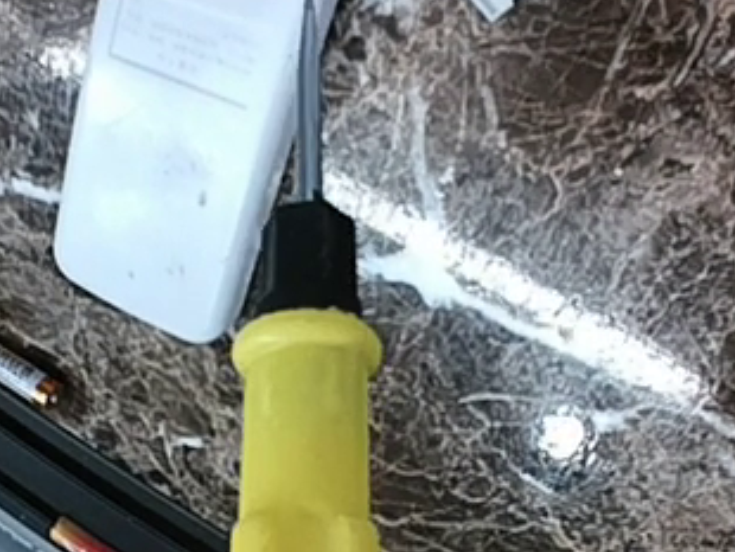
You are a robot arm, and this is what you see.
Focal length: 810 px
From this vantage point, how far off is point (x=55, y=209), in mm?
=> ~222 mm.
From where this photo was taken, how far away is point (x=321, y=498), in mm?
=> ~87 mm.
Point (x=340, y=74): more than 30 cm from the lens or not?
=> No.
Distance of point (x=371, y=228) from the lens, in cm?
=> ~19.3 cm.
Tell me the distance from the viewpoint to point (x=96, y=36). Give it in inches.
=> ~7.0 in.
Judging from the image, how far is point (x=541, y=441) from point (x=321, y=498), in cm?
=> ~12.4 cm.
